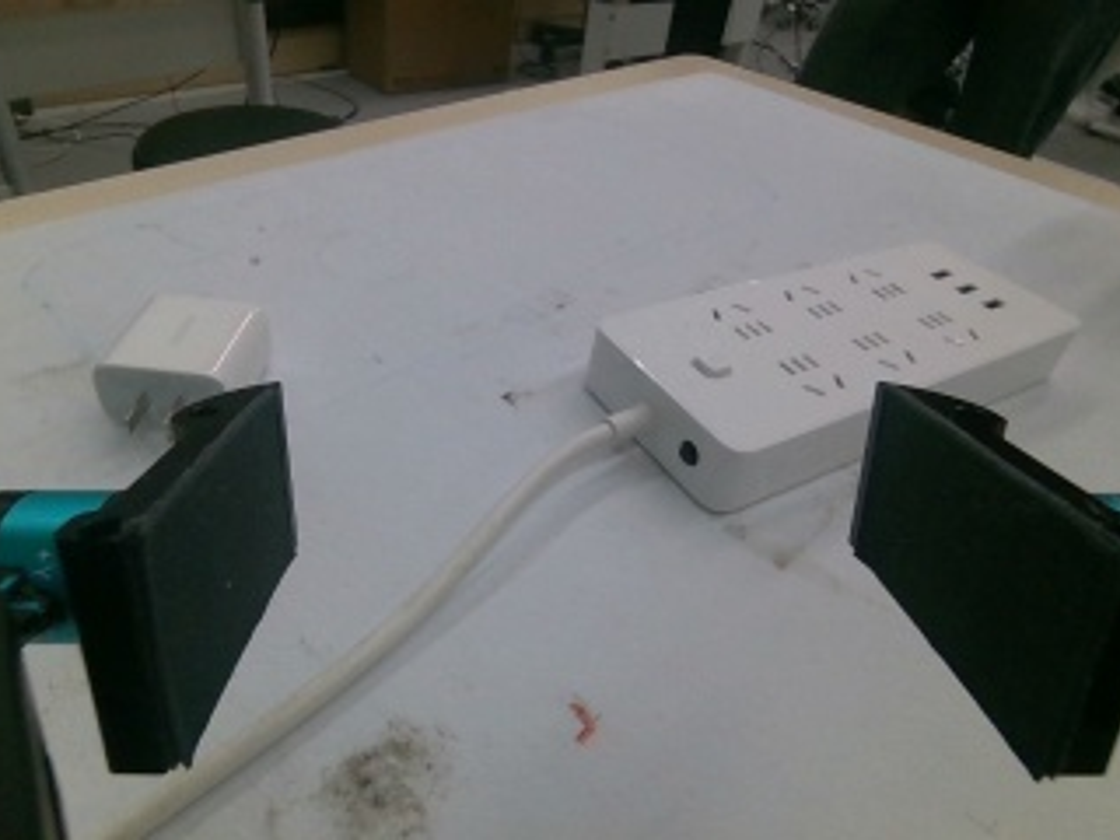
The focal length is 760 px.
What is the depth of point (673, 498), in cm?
27.0
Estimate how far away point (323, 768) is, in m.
0.186
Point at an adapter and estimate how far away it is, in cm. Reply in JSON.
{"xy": [183, 355], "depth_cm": 26.1}
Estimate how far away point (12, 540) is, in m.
0.074
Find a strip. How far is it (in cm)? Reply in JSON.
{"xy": [834, 369], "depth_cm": 29.0}
